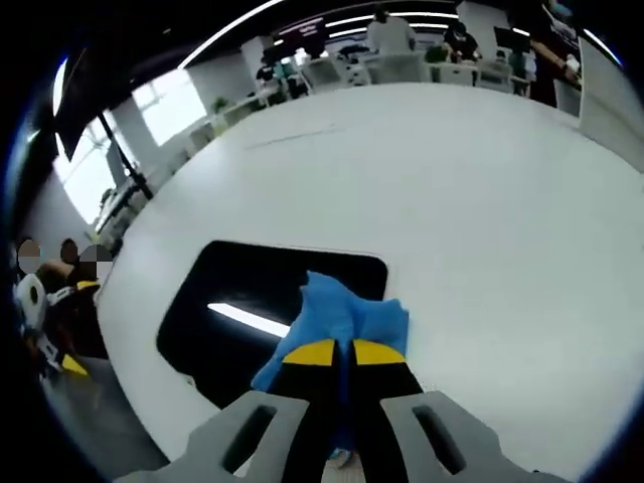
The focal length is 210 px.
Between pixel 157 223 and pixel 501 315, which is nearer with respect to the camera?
pixel 501 315

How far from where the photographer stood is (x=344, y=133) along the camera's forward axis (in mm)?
371

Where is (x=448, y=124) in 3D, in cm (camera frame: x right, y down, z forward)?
(22.2, -23.8, 32.1)

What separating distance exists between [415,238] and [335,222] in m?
0.080

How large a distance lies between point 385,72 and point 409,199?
1508mm

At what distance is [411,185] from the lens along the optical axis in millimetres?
223

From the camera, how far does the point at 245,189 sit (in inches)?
12.63

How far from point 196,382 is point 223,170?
0.445 m

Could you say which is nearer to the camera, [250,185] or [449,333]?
[449,333]

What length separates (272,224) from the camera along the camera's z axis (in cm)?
23.8

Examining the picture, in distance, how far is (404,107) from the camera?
0.431 metres

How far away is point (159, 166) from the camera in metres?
3.189

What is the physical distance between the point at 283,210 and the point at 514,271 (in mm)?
252

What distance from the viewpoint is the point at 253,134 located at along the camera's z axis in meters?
0.591

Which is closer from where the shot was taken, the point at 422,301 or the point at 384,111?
the point at 422,301

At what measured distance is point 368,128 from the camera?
36.5cm

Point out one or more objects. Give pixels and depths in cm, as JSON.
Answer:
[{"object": "cloth", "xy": [342, 320], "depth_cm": 11.6}]

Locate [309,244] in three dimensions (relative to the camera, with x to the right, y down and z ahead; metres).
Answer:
(-0.024, -0.002, 0.203)
